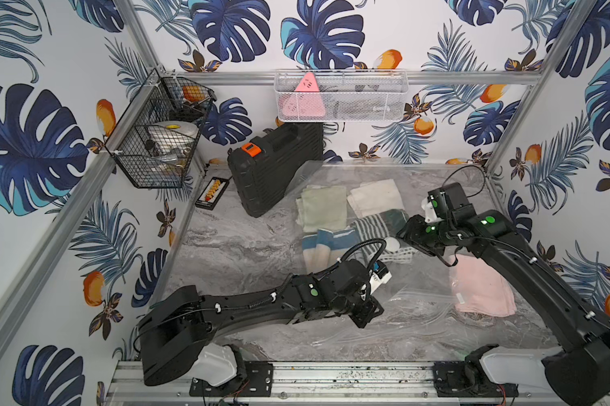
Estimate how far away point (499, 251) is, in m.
0.50
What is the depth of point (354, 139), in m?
1.19
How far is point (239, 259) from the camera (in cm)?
97.6
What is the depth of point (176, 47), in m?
0.89
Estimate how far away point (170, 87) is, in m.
0.96
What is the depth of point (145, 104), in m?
0.84
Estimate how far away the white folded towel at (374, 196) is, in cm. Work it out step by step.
Edge pixels: (348, 201), (399, 192)
Actual span ≈ 19.3 cm
Apparent span = √((399 - 348)² + (201 - 192)²) = 52 px
Focal length ≈ 300 px
Depth = focal length · actual span / apparent span = 300 · 19.3 / 52 = 111.3 cm
